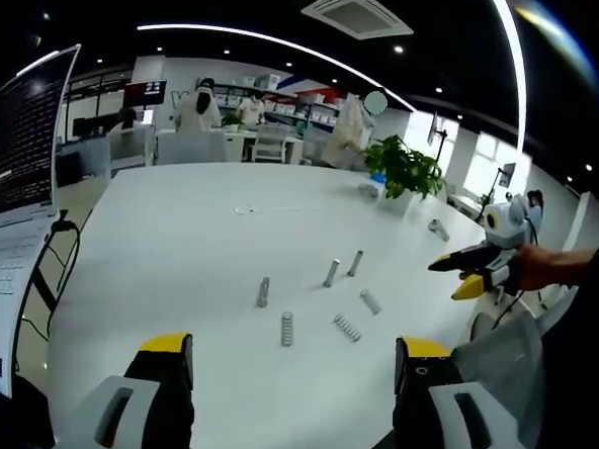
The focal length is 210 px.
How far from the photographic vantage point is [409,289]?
425 mm

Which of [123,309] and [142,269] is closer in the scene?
[123,309]

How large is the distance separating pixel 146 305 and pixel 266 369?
205mm

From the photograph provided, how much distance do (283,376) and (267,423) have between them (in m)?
0.068

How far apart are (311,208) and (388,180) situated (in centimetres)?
39.4

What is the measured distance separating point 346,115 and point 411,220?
1.091 m

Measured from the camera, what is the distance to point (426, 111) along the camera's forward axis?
482.9 cm

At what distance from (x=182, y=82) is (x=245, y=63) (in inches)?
65.34

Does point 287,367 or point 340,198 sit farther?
point 340,198

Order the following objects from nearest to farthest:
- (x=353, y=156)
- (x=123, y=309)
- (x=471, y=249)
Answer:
(x=123, y=309)
(x=471, y=249)
(x=353, y=156)

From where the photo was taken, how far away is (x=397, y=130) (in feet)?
18.513

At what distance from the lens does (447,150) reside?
4457 millimetres

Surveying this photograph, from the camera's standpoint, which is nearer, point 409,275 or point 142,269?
point 142,269

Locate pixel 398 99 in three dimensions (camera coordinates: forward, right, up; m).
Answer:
(4.890, 2.791, 3.624)

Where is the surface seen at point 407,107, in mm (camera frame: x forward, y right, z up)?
(5203, 3243, 3613)

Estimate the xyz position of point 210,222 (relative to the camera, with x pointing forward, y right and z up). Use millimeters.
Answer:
(501, -220, 6)

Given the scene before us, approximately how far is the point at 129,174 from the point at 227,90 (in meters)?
5.020

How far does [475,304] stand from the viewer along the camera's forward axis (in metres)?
0.408

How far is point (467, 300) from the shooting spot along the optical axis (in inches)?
16.50

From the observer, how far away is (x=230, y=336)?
0.252m

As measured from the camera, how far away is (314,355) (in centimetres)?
25.1

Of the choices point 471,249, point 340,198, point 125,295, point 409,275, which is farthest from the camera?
point 340,198

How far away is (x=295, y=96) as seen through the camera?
16.929ft
